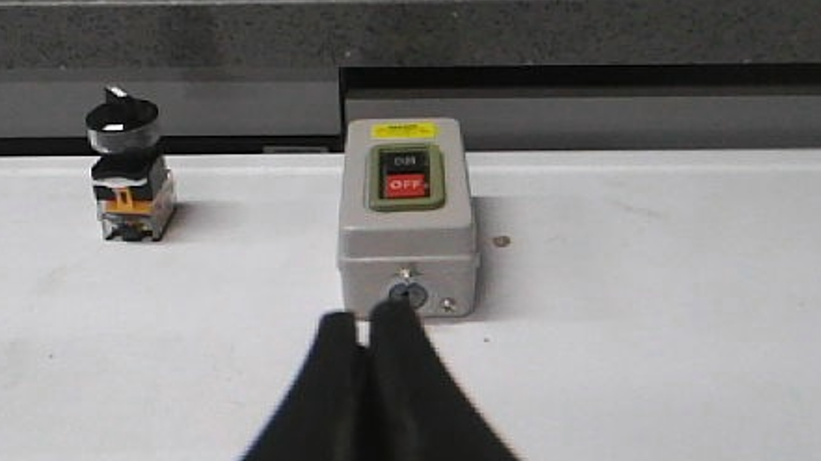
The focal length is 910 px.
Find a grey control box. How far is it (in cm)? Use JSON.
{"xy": [408, 223], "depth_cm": 37.7}
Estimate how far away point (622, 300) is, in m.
0.405
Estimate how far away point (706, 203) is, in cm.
47.3
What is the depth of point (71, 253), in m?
0.453
